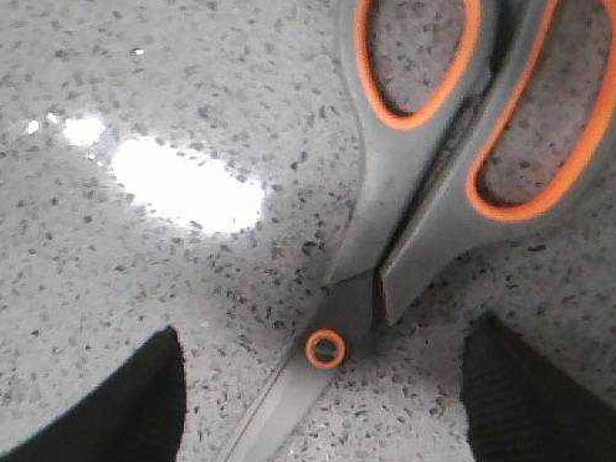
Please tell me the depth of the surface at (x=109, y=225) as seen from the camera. 174 millimeters
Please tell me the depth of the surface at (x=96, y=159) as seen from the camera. 171 millimeters
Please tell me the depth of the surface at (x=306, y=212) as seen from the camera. 169 millimeters
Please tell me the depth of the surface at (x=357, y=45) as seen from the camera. 151 millimeters
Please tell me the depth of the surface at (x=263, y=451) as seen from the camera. 181 millimeters
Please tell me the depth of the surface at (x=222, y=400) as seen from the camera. 180 millimeters
